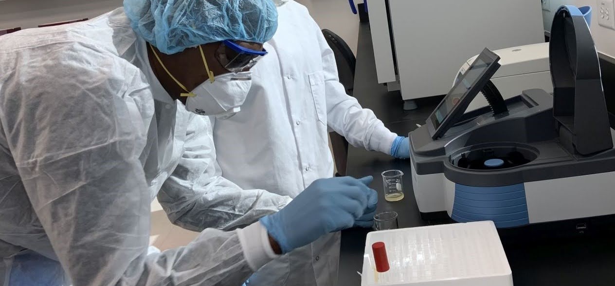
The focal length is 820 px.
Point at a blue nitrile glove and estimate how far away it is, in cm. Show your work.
Pixel: (320, 211)
Endpoints: (270, 235), (372, 179)
Size in pixels = sqrt((372 - 270)^2 + (235 - 179)^2) = 116 px
Real size ≈ 19.5 cm
Distance from the camera = focal length * real size / size in pixels = 820 * 19.5 / 116 = 137.8 cm
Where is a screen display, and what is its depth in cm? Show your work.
Pixel: (459, 91)
Endpoints: (433, 126), (482, 60)
Size in pixels = sqrt((482 - 433)^2 + (126 - 60)^2) = 82 px
Real size ≈ 15.1 cm
Distance from the camera = focal length * real size / size in pixels = 820 * 15.1 / 82 = 151.0 cm
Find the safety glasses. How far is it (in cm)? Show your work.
Pixel: (237, 57)
Endpoints: (216, 54), (265, 54)
Size in pixels = 265 - 216 = 49 px
Real size ≈ 9.0 cm
Distance from the camera = focal length * real size / size in pixels = 820 * 9.0 / 49 = 150.6 cm
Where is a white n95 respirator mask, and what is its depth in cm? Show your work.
Pixel: (221, 95)
Endpoints: (188, 110), (251, 81)
Size in pixels = sqrt((251 - 188)^2 + (110 - 81)^2) = 69 px
Real size ≈ 12.9 cm
Distance from the camera = focal length * real size / size in pixels = 820 * 12.9 / 69 = 153.3 cm
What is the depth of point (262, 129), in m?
1.744
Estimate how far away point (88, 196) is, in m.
1.253
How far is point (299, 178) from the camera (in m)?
1.816
